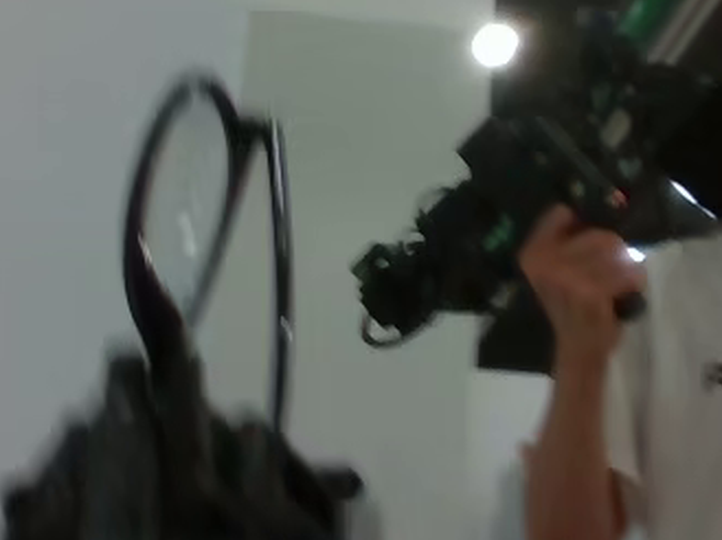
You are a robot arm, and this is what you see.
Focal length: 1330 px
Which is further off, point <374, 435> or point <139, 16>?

Point <374, 435>

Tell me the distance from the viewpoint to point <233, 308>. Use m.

1.89 m

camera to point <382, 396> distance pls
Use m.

1.90 m

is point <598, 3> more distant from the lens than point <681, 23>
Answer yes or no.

Yes

